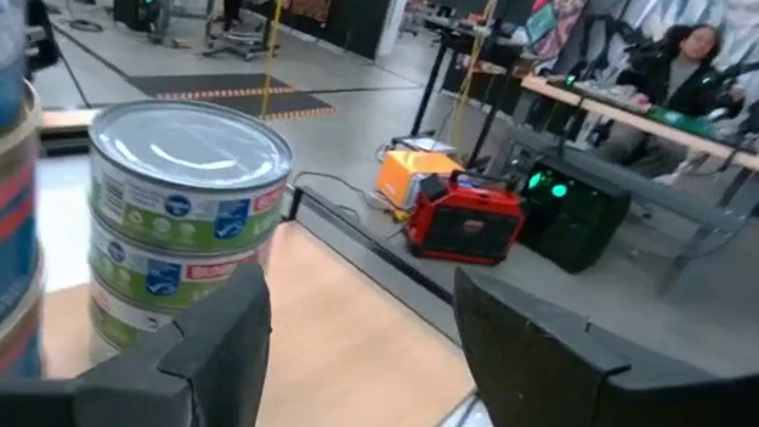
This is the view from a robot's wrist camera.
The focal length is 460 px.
Find the left/right offset of the plain silver lid @ (191,144) relative to the tips of the gripper.
1: 0.067 m to the right
2: 0.067 m to the left
2
remaining gripper advance to the plain silver lid @ (191,144)?
1: 0.208 m
2: 0.100 m
2
